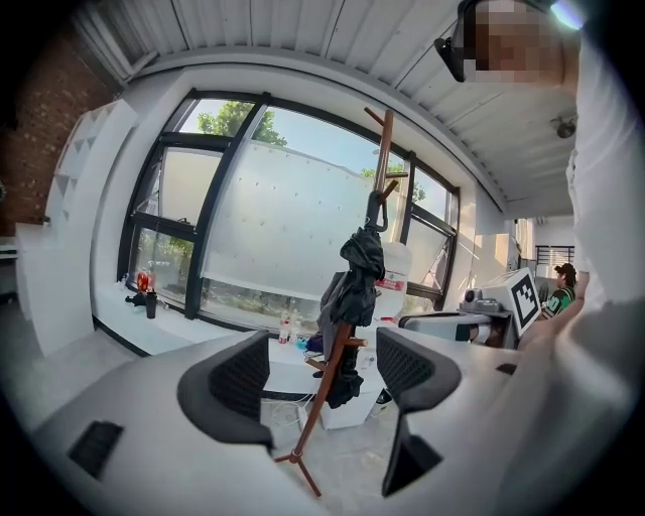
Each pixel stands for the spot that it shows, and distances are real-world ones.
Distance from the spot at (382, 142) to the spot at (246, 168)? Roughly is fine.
That's roughly 1176 millimetres.
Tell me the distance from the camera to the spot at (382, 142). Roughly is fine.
Roughly 414 millimetres from the viewpoint.
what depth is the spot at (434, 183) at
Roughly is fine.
Estimated at 1572 millimetres.
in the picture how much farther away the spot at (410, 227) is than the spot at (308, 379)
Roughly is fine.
By about 549 millimetres.
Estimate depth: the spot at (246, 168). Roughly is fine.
1123 millimetres.
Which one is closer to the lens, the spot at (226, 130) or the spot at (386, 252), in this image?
That would be the spot at (386, 252).
